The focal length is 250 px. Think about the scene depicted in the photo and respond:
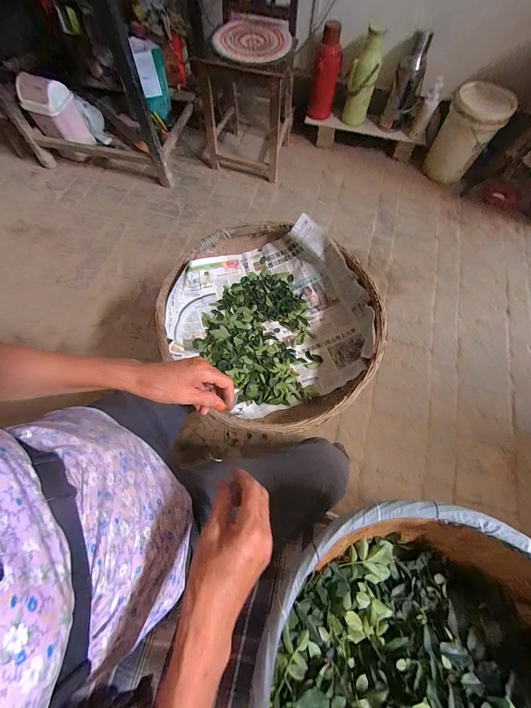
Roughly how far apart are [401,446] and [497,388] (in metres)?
0.54

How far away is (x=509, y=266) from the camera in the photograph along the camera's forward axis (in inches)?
53.72

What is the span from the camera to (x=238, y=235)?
79.2cm

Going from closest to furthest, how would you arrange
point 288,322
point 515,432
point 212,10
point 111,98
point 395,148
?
point 288,322 < point 515,432 < point 212,10 < point 111,98 < point 395,148

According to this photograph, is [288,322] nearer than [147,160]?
Yes

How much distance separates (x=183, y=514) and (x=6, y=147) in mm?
2334

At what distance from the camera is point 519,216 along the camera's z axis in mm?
1507

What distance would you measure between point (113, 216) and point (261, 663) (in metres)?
1.79

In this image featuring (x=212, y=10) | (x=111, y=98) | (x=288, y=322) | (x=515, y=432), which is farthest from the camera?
(x=111, y=98)

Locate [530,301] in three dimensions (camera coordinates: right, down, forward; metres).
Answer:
(1.329, -0.264, 1.274)

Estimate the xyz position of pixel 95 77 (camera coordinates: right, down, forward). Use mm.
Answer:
(-943, -1532, 1405)

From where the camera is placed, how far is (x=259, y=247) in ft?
2.74

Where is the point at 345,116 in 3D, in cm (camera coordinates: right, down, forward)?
(47.8, -141.8, 151.5)

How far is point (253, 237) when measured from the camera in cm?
80.9

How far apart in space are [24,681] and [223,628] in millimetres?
133

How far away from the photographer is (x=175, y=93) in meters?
1.45

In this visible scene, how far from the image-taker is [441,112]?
54.71 inches

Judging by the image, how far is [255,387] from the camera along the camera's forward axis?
2.311 ft

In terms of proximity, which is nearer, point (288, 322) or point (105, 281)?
point (288, 322)

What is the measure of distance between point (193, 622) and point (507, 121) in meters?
2.16

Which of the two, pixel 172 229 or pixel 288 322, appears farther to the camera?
pixel 172 229

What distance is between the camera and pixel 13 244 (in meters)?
1.31

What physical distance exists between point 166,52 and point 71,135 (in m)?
0.63
